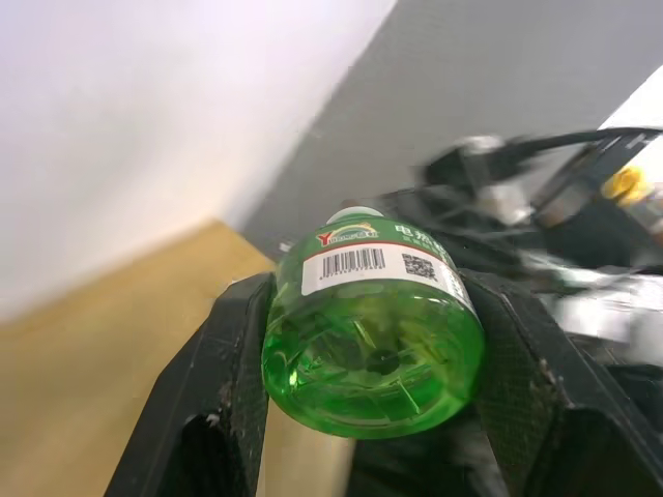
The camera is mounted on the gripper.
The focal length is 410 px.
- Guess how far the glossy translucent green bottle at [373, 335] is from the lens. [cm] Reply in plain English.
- The distance from the camera to the glossy translucent green bottle at [373, 335] is 7.7 cm.
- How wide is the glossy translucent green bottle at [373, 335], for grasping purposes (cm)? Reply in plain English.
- For the glossy translucent green bottle at [373, 335], the width is 4.2 cm.
